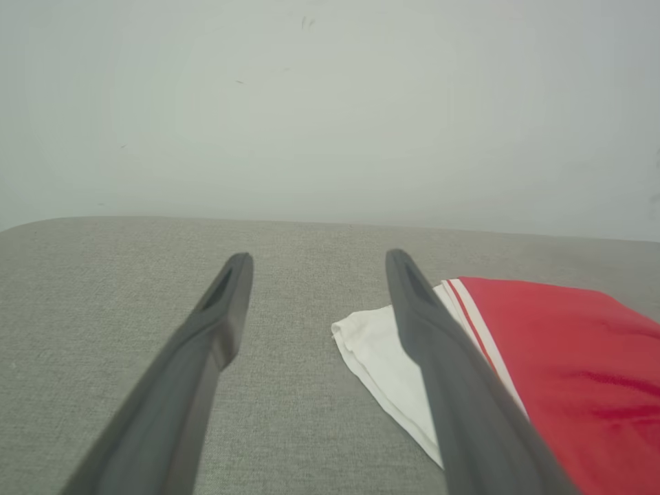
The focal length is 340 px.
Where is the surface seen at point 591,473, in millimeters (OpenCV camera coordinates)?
(160, 139, 198)

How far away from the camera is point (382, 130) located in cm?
58.1

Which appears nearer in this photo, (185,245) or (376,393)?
(376,393)

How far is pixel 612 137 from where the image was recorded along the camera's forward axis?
603mm

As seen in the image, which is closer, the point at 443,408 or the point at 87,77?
the point at 443,408

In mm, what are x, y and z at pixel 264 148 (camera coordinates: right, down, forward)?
(-117, -176, 589)

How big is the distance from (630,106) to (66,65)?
974mm

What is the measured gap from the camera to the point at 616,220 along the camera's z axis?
27.32 inches

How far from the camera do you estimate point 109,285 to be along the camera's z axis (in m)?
0.316

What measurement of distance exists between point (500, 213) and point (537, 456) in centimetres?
70.7

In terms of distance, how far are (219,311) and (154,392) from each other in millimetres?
21

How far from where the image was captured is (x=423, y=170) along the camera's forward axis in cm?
62.1

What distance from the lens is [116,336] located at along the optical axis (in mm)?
264

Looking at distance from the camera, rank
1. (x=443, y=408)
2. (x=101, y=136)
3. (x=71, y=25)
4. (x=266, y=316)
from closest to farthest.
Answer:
(x=443, y=408) < (x=266, y=316) < (x=71, y=25) < (x=101, y=136)

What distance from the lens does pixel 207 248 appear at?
1.274 feet

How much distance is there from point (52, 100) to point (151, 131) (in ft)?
0.536

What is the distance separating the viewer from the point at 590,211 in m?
0.681

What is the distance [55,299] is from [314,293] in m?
0.233

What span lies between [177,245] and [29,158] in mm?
441

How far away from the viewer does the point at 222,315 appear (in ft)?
0.256

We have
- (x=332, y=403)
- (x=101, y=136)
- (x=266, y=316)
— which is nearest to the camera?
(x=332, y=403)

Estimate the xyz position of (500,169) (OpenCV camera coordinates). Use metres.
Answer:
(0.325, -0.149, 0.627)

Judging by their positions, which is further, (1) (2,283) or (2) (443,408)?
(1) (2,283)
